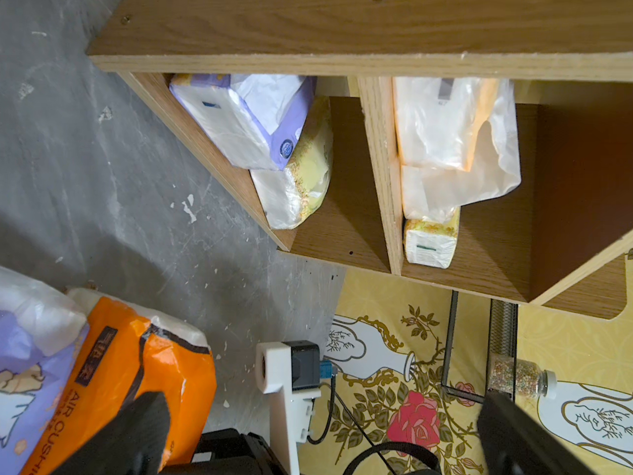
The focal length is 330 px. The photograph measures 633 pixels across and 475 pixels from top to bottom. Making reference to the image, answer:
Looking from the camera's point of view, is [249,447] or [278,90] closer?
[278,90]

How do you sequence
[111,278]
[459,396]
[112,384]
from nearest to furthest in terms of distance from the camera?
[112,384] < [111,278] < [459,396]

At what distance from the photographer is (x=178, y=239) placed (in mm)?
286

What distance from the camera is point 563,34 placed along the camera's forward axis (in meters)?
0.116

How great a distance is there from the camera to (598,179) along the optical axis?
249 millimetres

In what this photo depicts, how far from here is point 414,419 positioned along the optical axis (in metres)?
0.763

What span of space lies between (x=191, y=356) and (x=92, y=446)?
0.143m

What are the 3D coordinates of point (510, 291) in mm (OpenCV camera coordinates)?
(217, 56, 374)

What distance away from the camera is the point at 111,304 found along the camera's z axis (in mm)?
184

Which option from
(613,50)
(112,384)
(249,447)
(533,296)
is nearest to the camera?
(613,50)

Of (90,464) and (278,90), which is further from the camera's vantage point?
(278,90)

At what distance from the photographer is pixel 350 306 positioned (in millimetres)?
904

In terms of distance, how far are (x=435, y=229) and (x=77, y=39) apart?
30.2cm

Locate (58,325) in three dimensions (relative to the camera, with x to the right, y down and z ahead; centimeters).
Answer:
(-12.4, 3.9, 16.1)

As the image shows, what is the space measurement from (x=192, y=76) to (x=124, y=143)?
0.064 m

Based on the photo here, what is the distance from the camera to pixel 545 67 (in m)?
0.119

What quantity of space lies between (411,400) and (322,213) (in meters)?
0.537

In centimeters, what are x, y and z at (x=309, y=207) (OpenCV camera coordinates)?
(-0.7, -3.2, 36.8)

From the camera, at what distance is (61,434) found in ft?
0.513

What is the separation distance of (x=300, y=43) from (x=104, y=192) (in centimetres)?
15.7

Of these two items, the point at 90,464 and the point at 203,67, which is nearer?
the point at 90,464

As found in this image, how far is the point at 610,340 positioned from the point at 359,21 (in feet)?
3.046

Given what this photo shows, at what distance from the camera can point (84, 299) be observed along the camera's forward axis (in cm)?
19.1
